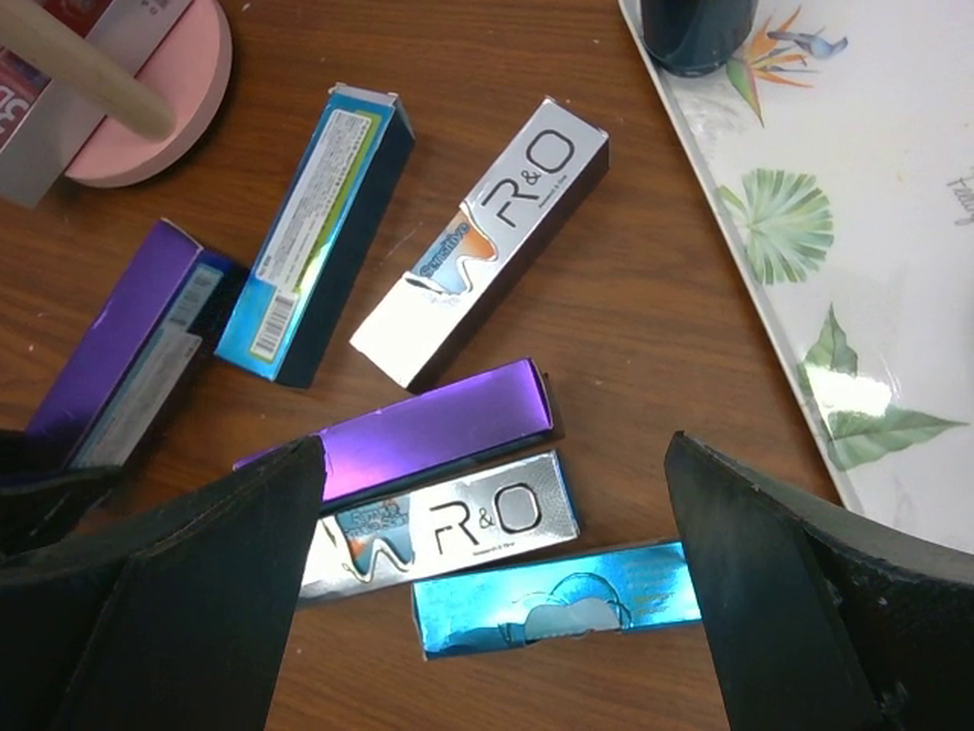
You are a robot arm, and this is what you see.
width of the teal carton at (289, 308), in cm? ~5.9 centimetres
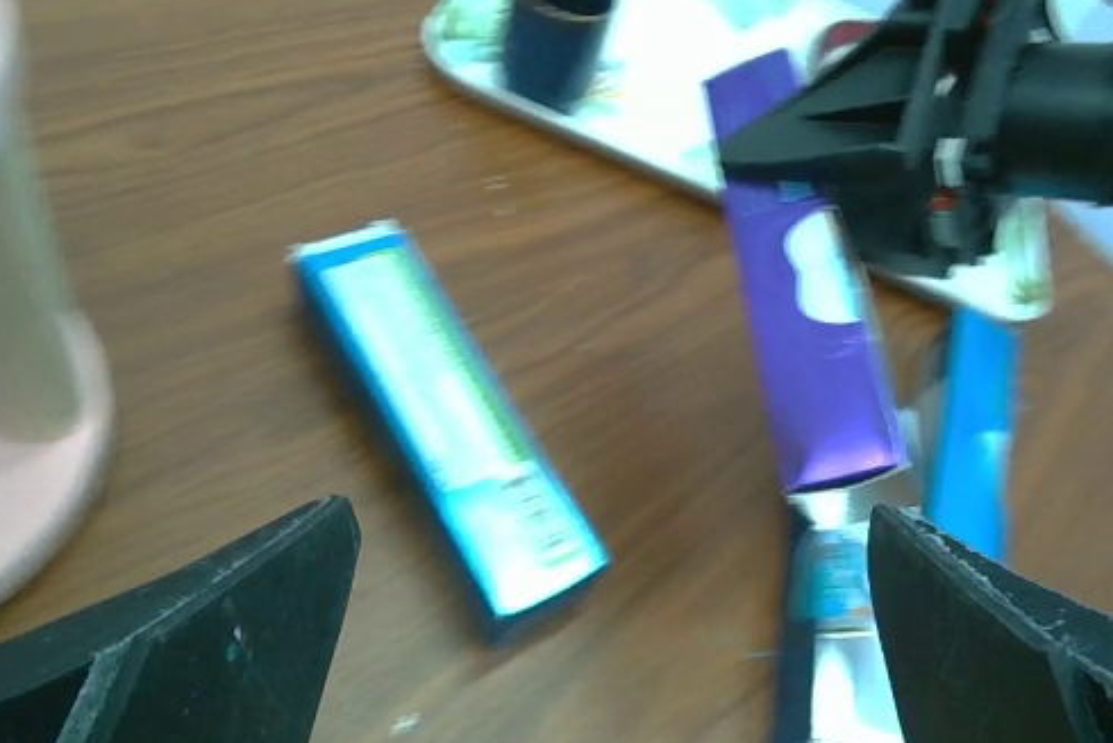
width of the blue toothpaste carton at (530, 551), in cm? ~5.1 centimetres
